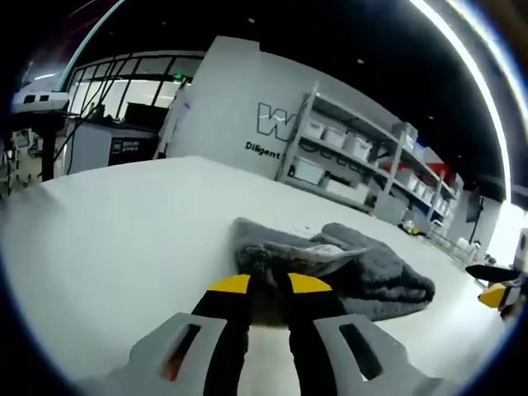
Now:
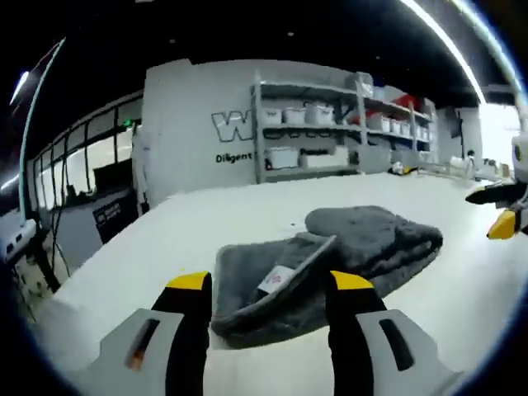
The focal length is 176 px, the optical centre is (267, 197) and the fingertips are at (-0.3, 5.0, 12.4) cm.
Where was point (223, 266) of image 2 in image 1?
[240, 232]
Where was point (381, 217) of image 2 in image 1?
[390, 254]
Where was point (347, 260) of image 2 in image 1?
[362, 273]
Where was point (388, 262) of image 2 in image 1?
[389, 292]
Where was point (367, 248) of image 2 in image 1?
[378, 271]
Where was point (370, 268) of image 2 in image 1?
[375, 289]
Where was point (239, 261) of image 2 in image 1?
[258, 237]
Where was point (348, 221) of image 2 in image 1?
[363, 244]
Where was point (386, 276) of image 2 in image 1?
[383, 303]
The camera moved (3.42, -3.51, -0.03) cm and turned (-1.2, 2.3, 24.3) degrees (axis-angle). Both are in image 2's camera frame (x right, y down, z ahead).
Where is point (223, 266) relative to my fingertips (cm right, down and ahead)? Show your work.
Match in image 1: (240, 232)
Lens distortion: too large to triangulate
Depth ≈ 20.2 cm
Right of the camera ≈ -5.5 cm
Down from the camera ≈ 8.6 cm
Offset = (right, down, depth) - fingertips = (-5.5, 8.6, 20.2) - (-0.3, 5.0, 12.4) = (-5.2, 3.6, 7.8) cm
Between the fingers? no
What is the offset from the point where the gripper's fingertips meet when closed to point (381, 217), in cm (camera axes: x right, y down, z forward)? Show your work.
Match in image 1: (390, 254)
Lens distortion: too large to triangulate
Depth ≈ 26.2 cm
Right of the camera ≈ 20.2 cm
Down from the camera ≈ 3.5 cm
Offset = (right, down, depth) - fingertips = (20.2, 3.5, 26.2) - (-0.3, 5.0, 12.4) = (20.5, -1.5, 13.8) cm
Between the fingers? no
